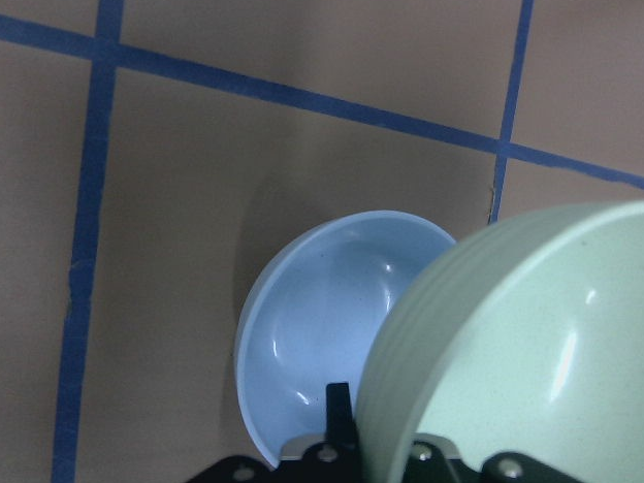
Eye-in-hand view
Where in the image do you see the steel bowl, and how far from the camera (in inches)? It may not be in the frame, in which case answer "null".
null
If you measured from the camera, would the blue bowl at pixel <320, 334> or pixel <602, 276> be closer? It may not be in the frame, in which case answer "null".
pixel <602, 276>
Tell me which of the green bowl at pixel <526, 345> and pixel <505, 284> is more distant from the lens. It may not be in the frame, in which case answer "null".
green bowl at pixel <526, 345>
